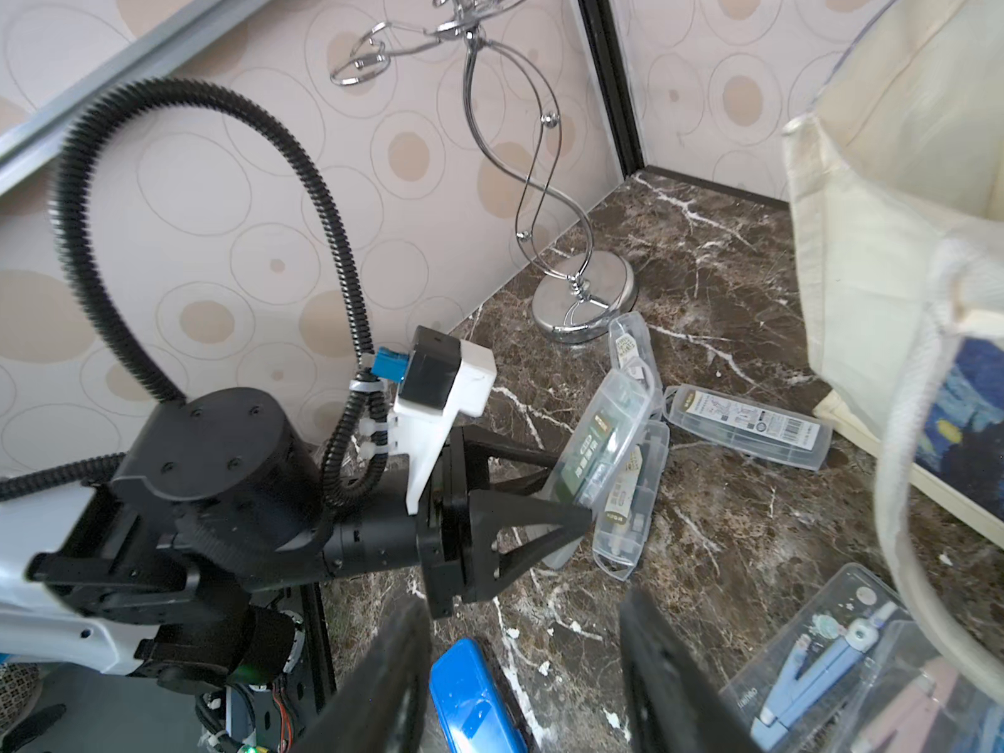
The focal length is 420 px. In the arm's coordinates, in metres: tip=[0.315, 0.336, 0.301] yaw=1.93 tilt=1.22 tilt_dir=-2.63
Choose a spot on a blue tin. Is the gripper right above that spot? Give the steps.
Blue tin: pixel (475, 704)
Spot straight below the gripper: (685, 726)
Gap right in the picture ≈ -0.157 m
Gap up in the picture ≈ 0.014 m
Picture right, in the arm's axes = (cos(yaw), sin(yaw)) = (cos(1.93), sin(1.93)) = (-0.352, 0.936)
Picture up, in the arm's axes = (-sin(yaw), cos(yaw)) = (-0.936, -0.352)
Move = gap right · picture right + gap up · picture up = -0.157 · (-0.352, 0.936) + 0.014 · (-0.936, -0.352) = (0.042, -0.152) m
Goal = tip + move = (0.315, 0.336) + (0.042, -0.152) = (0.357, 0.184) m
Distance to move = √(0.042² + (-0.152)²) = 0.158 m
Lined up (within 0.02 m)? 0.158 ≥ 0.02, so no
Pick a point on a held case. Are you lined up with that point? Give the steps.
Held case: pixel (607, 437)
Spot straight below the gripper: (685, 726)
Gap right in the picture ≈ 0.003 m
Gap up in the picture ≈ 0.118 m
Picture right, in the arm's axes = (cos(yaw), sin(yaw)) = (cos(1.93), sin(1.93)) = (-0.352, 0.936)
Picture up, in the arm's axes = (-sin(yaw), cos(yaw)) = (-0.936, -0.352)
Move = gap right · picture right + gap up · picture up = 0.003 · (-0.352, 0.936) + 0.118 · (-0.936, -0.352) = (-0.112, -0.039) m
Goal = tip + move = (0.315, 0.336) + (-0.112, -0.039) = (0.203, 0.297) m
Distance to move = √((-0.112)² + (-0.039)²) = 0.119 m
Lined up (within 0.02 m)? 0.119 ≥ 0.02, so no
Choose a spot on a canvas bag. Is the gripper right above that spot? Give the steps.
Canvas bag: pixel (964, 164)
Spot straight below the gripper: (685, 726)
Gap right in the picture ≈ 0.218 m
Gap up in the picture ≈ 0.204 m
Picture right, in the arm's axes = (cos(yaw), sin(yaw)) = (cos(1.93), sin(1.93)) = (-0.352, 0.936)
Picture up, in the arm's axes = (-sin(yaw), cos(yaw)) = (-0.936, -0.352)
Move = gap right · picture right + gap up · picture up = 0.218 · (-0.352, 0.936) + 0.204 · (-0.936, -0.352) = (-0.268, 0.132) m
Goal = tip + move = (0.315, 0.336) + (-0.268, 0.132) = (0.047, 0.468) m
Distance to move = √((-0.268)² + 0.132²) = 0.299 m
Lined up (within 0.02 m)? 0.299 ≥ 0.02, so no
